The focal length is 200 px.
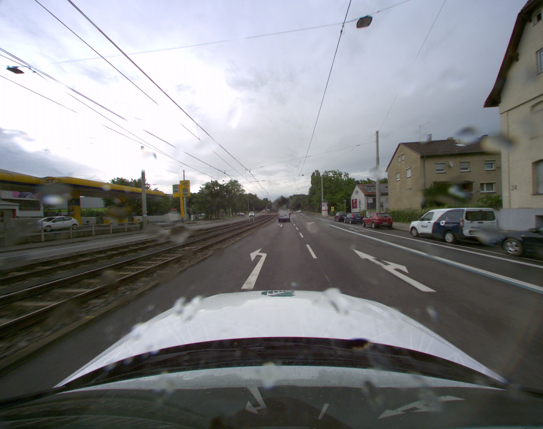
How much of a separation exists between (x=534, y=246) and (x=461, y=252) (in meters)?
1.75

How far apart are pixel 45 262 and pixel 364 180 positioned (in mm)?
76663

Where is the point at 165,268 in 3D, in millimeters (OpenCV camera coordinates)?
(-3300, 1626, 6105)

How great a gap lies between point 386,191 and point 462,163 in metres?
27.1

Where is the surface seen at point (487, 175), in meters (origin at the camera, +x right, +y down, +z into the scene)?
(25.86, -4.57, 24.78)

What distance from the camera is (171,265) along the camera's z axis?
632cm

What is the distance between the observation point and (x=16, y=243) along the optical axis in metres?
14.3

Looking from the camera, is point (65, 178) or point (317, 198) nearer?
point (65, 178)

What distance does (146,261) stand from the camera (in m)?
7.10

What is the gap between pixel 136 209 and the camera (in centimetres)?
5879

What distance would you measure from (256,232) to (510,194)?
1695 cm

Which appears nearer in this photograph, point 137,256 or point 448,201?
point 137,256

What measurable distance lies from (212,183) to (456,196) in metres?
56.5

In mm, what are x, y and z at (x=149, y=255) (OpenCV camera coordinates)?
(-4854, 1609, 7853)

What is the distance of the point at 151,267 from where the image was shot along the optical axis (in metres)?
5.75

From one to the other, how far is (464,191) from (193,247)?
29863 millimetres

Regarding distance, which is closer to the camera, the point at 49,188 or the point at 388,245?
the point at 388,245

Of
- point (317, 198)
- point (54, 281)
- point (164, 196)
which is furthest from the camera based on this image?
point (317, 198)

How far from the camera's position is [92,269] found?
631 cm

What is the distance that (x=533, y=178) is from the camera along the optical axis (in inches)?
456

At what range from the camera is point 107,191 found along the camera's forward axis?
2683 centimetres

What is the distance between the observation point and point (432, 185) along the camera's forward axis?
23.2 metres

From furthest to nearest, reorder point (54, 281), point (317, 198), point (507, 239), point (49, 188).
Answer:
point (317, 198) → point (49, 188) → point (507, 239) → point (54, 281)
